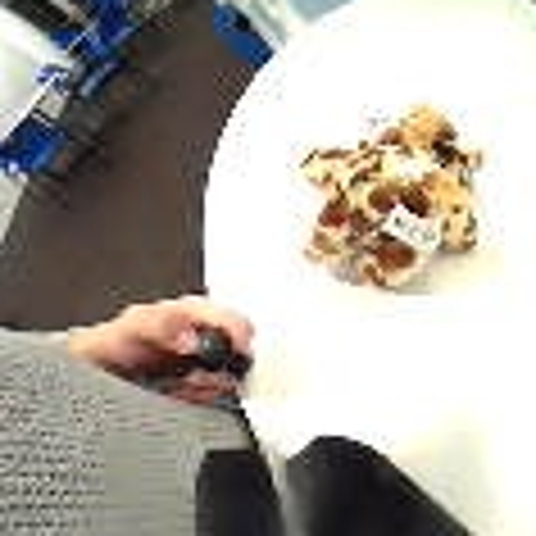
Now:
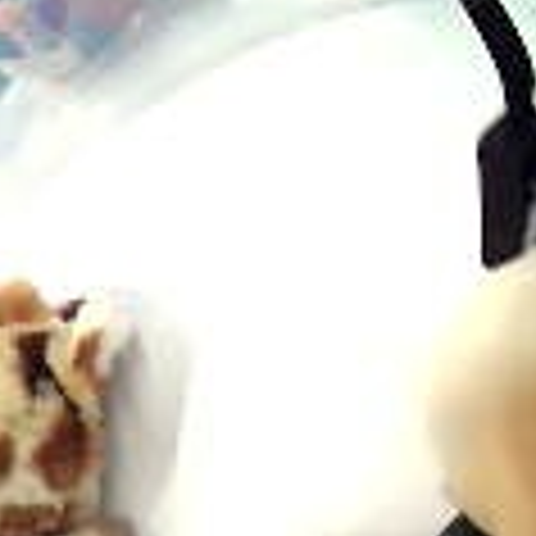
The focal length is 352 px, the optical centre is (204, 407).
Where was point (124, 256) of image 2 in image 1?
[474, 139]
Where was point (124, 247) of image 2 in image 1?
[473, 136]
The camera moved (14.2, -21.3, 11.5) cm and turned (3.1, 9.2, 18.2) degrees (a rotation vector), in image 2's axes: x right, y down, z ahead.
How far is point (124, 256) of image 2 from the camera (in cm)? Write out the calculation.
Match in image 1: (474, 139)
Lens distortion: too large to triangulate
Depth ≈ 12.6 cm
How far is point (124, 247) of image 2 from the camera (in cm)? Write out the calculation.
Match in image 1: (473, 136)
Lens distortion: too large to triangulate
Depth ≈ 12.6 cm
